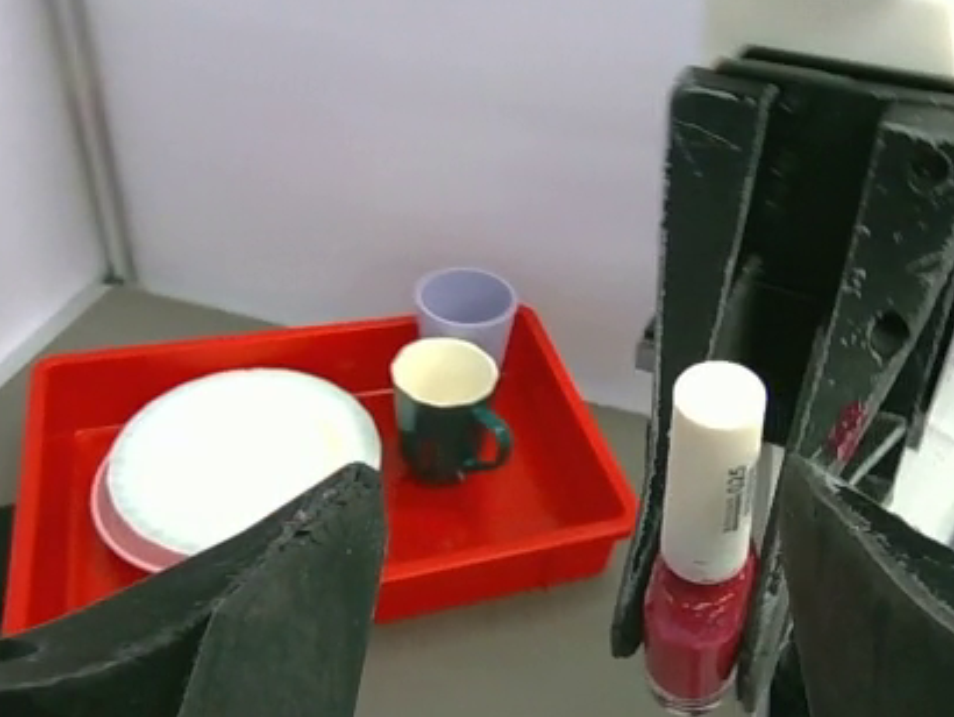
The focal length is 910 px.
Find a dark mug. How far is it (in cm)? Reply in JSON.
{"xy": [445, 380], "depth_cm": 74.1}
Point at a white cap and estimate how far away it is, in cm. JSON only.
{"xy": [717, 396], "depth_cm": 14.2}
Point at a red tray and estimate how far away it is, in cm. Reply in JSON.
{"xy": [459, 559], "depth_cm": 65.0}
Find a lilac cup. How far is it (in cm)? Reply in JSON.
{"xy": [464, 303], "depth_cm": 83.4}
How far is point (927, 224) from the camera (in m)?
0.173
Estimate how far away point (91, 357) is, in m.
0.759
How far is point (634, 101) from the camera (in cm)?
76.3
